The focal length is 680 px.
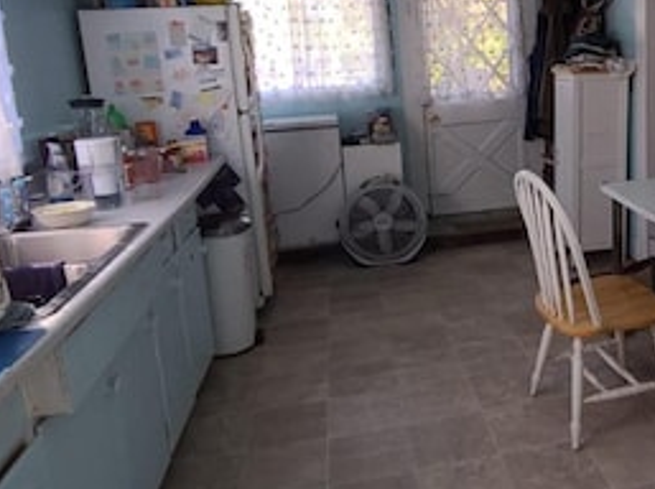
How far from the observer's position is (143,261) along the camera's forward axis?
2.28 m

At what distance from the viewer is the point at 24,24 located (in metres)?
3.15

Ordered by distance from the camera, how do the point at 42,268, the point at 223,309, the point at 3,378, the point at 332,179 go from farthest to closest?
the point at 332,179
the point at 223,309
the point at 42,268
the point at 3,378

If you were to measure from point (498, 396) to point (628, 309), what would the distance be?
2.16 ft

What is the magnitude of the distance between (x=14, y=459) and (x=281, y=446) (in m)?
1.23

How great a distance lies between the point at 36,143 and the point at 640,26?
2.94m

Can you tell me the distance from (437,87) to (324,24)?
2.91 ft

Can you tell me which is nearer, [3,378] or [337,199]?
[3,378]

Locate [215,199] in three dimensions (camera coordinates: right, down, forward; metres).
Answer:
(-0.49, -0.23, 3.44)

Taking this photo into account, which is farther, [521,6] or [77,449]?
[521,6]

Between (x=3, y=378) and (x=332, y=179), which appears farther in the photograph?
(x=332, y=179)

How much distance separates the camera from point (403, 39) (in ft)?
15.1

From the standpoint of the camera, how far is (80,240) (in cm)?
235

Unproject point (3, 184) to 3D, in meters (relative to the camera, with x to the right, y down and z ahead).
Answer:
(-1.01, -0.22, 2.52)

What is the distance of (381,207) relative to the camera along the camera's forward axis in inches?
164

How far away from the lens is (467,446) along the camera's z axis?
7.73ft

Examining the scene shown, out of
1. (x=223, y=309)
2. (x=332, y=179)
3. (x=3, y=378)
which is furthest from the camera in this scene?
(x=332, y=179)

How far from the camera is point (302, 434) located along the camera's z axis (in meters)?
2.63

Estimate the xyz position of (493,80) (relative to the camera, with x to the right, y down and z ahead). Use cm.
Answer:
(123, -121, 472)

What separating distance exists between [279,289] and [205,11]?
5.30ft

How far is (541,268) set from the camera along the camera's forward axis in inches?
88.6

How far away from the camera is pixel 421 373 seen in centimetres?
292

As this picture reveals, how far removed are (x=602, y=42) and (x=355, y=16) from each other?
1761 mm
